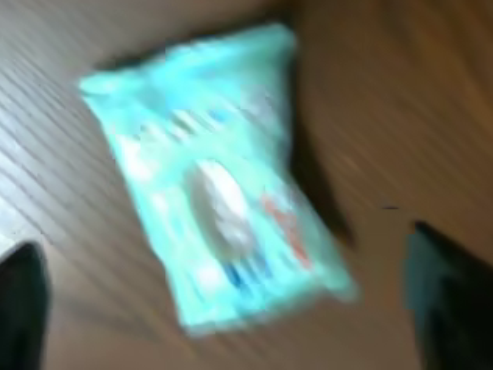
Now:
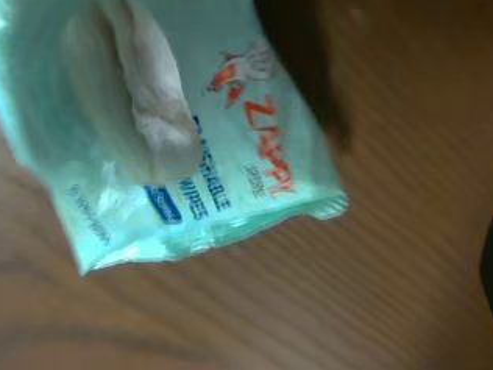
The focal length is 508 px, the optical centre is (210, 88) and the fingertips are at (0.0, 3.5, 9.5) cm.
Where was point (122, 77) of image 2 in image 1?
[210, 201]
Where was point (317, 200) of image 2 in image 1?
[327, 274]
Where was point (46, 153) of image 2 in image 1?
[168, 243]
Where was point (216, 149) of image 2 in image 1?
[262, 241]
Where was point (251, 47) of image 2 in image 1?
[278, 184]
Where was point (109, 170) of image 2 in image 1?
[203, 256]
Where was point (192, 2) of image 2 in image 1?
[245, 160]
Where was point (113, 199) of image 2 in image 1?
[204, 272]
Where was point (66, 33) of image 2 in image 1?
[181, 179]
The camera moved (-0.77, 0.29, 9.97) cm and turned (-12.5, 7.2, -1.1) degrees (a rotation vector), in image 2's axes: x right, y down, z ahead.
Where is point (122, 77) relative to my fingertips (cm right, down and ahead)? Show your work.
Same point in image 1: (210, 201)
Lens distortion: small
With the camera's turn undone = (210, 201) rotated by (12.5, -7.2, 1.1) degrees = (145, 88)
Disparity in x = 145 - 122 = 23 px
Pixels from centre = 145 - 210 = -65 px
Depth = (focal length * move right - pixels from centre * move ahead) / disparity = (508 * (-0.77) - (-65) * 9.97) / 23 = (-391.16 - (-648.05)) / 23 = 256.89 / 23 = 11.2 cm
Right of the camera = (x - centre x) * depth / focal length = (122 - 210) * 11.2 / 508 = -1.9 cm
Down from the camera = (y - centre y) * depth / focal length = (77 - 88) * 11.2 / 508 = -0.2 cm
Offset = (right, down, depth) - fingertips = (-1.9, -0.2, 11.2) - (0.0, 3.5, 9.5) = (-1.9, -3.7, 1.7) cm
Would closing now pinch that exact spot? no
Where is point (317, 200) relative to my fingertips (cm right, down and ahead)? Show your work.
Same point in image 1: (327, 274)
Lens distortion: small
With the camera's turn undone = (327, 274) rotated by (12.5, -7.2, 1.1) degrees = (254, 155)
Disparity in x = 254 - 317 = -63 px
Pixels from centre = 254 - 210 = 44 px
Depth = (focal length * move right - pixels from centre * move ahead) / disparity = (508 * (-0.77) - 44 * 9.97) / (-63) = (-391.16 - 438.68) / (-63) = -829.84 / (-63) = 13.2 cm
Right of the camera = (x - centre x) * depth / focal length = (317 - 210) * 13.2 / 508 = 2.8 cm
Down from the camera = (y - centre y) * depth / focal length = (200 - 88) * 13.2 / 508 = 2.9 cm
Offset = (right, down, depth) - fingertips = (2.8, 2.9, 13.2) - (0.0, 3.5, 9.5) = (2.8, -0.6, 3.7) cm
Would closing now pinch that exact spot? no
